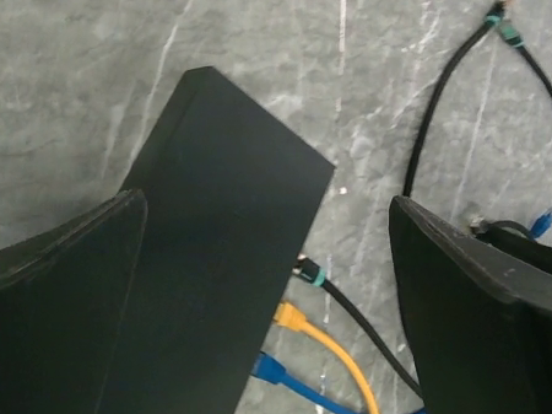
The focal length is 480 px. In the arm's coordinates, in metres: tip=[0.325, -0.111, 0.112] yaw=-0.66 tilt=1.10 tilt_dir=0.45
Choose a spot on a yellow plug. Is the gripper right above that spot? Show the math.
Yellow plug: pixel (290, 317)
Where the gripper would land: (156, 194)
Error right in the image ≈ 0.089 m
Error up in the image ≈ -0.073 m
Image right, in the arm's axes = (cos(yaw), sin(yaw)) = (cos(-0.66), sin(-0.66)) = (0.790, -0.613)
Image up, in the arm's axes = (-sin(yaw), cos(yaw)) = (0.613, 0.790)
Move = error right · image right + error up · image up = 0.089 · (0.790, -0.613) + (-0.073) · (0.613, 0.790) = (0.026, -0.112) m
Target = tip + move = (0.325, -0.111) + (0.026, -0.112) = (0.351, -0.223) m
Length of the move = √(0.026² + (-0.112)²) = 0.115 m
Lined up (within 0.02 m)? 0.115 ≥ 0.02, so no
